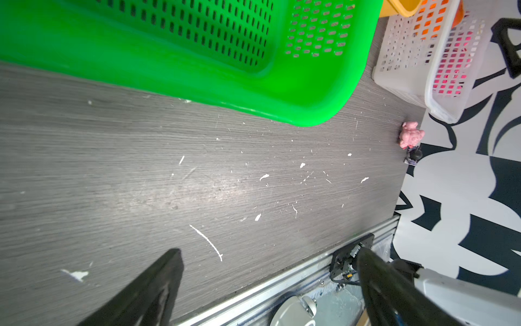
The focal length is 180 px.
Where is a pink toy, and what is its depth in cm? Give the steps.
Location: (411, 135)
Edges: (399, 135), (424, 135)
Span in pixels = 424 - 399 = 25 px
Physical span ≈ 6.2 cm
Distance = focal length · physical span / span in pixels = 180 · 6.2 / 25 = 44.6 cm
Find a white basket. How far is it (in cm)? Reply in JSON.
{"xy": [426, 69], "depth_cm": 25.6}
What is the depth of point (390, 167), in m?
0.516
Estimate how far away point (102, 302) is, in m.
0.180
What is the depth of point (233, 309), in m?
0.290
